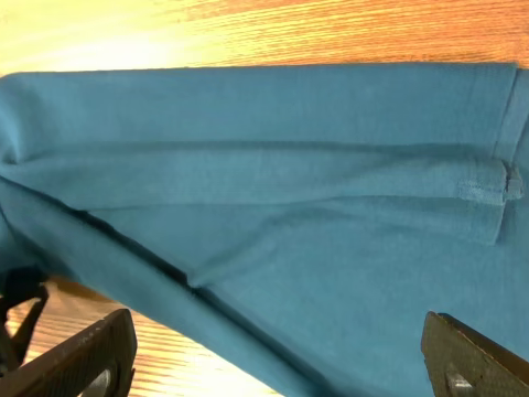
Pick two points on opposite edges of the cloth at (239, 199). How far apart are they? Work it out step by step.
Actual span ≈ 26.2 cm
Opposite edges: (239, 67), (239, 366)
Span in pixels = 366 − 67 = 299 px
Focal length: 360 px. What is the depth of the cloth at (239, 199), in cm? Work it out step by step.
Distance from the camera = focal length × actual span / span in pixels = 360 × 26.2 / 299 = 31.5 cm
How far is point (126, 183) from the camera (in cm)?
34.1
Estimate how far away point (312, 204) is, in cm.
29.4
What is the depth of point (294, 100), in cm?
29.1
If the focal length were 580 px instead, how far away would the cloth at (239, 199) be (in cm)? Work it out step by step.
Distance from the camera = focal length × actual span / span in pixels = 580 × 26.2 / 299 = 50.8 cm
